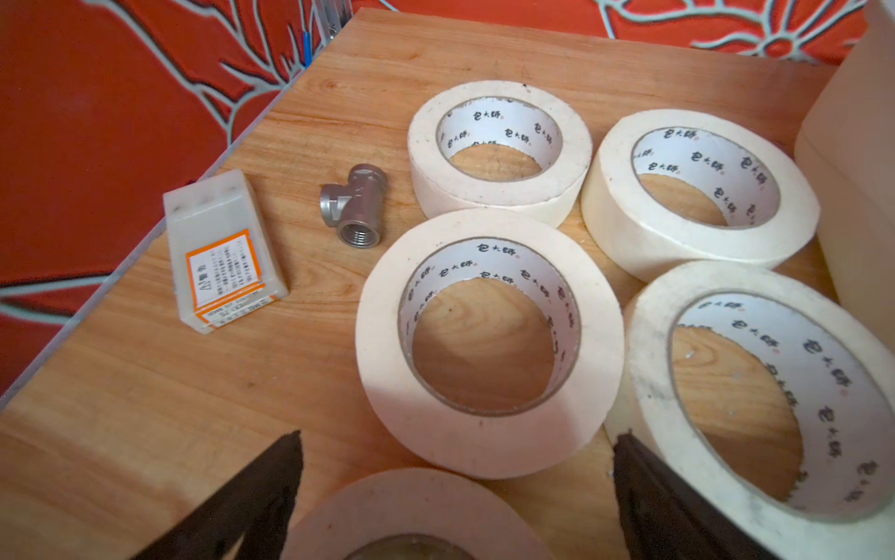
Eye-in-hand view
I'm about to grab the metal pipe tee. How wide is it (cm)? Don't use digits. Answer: Four centimetres.
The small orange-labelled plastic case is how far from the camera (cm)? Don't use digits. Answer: Eighteen centimetres.
